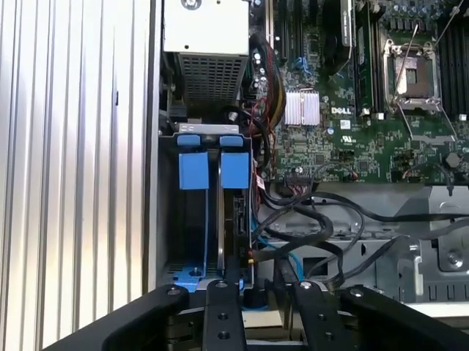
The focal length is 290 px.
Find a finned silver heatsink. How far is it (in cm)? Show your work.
Location: (302, 109)
Edge pixels: (302, 90), (302, 125)
Size in pixels = 125 - 90 = 35 px
True size ≈ 4.4 cm
Depth = focal length * true size / size in pixels = 290 * 4.4 / 35 = 36.5 cm
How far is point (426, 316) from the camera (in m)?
0.090
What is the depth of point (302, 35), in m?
0.372
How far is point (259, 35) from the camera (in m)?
0.300
